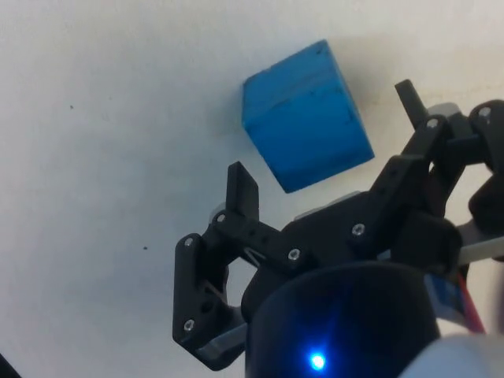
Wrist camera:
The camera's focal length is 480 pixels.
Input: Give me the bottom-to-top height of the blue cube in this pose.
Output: Approximately 2.1 inches
